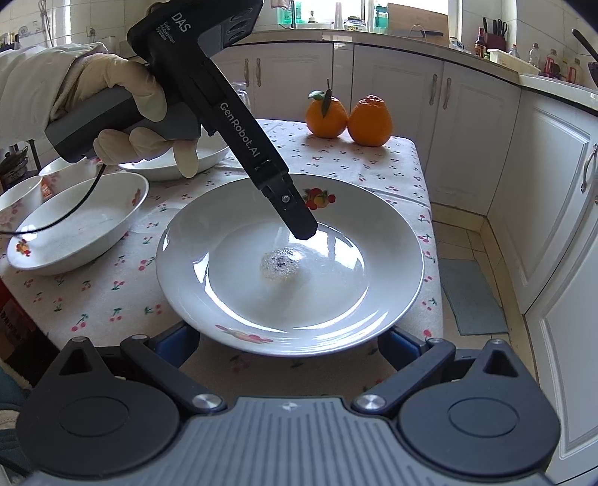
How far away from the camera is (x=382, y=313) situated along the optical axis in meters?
0.132

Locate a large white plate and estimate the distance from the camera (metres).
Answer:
(355, 292), 0.164 metres

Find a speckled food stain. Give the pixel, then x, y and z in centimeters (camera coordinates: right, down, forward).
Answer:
(279, 265), at (-0.7, 0.6, 18.2)

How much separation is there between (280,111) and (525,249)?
3.863 feet

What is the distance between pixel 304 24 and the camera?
1207mm

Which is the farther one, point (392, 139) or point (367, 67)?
point (367, 67)

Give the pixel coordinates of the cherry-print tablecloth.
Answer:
[374, 168]

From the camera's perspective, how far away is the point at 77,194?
0.275m

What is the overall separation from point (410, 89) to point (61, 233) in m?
1.216

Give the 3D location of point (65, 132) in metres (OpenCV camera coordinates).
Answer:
(-0.158, -0.087, 0.133)

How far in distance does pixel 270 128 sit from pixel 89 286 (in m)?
0.454

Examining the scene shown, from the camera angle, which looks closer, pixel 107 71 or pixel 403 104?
pixel 107 71

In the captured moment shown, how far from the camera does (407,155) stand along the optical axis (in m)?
0.423

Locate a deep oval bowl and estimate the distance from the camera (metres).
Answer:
(75,232), 0.239 metres

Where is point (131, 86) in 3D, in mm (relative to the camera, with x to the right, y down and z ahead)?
(-93, -100, 121)

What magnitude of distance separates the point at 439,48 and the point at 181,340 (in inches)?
47.96

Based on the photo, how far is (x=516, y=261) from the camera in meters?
0.775

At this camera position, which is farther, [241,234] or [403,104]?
[403,104]

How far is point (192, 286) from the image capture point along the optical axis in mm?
151

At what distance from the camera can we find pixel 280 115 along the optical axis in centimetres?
118.5

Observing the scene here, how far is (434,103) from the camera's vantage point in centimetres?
91.7
